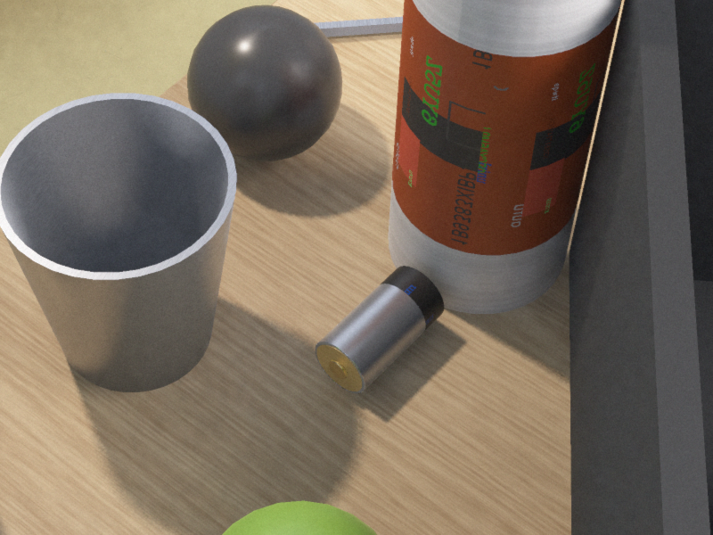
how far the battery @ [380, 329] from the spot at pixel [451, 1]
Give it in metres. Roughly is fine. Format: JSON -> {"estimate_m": 0.15}
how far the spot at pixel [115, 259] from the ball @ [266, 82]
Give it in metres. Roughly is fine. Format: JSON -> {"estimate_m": 0.10}
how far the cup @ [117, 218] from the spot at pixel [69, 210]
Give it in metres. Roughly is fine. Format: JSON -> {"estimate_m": 0.02}
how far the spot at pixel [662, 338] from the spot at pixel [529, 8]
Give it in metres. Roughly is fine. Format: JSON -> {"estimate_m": 0.13}
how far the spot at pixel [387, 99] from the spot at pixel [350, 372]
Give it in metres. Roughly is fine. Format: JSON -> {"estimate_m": 0.16}
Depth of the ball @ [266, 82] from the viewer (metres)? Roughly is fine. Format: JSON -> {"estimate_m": 0.65}
